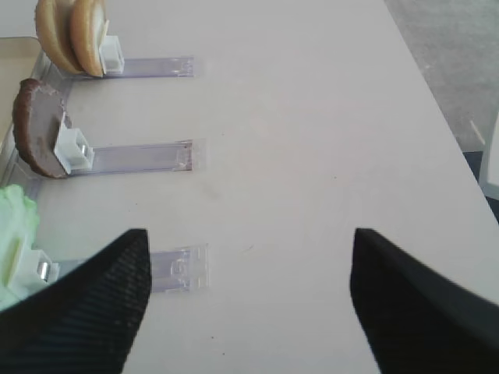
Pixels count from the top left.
the patty near (39, 128) forward separation from fingertips along the tool axis (millimeters):
182
lateral gap from the gripper to the patty near (39, 128) (millimeters):
161 to the left
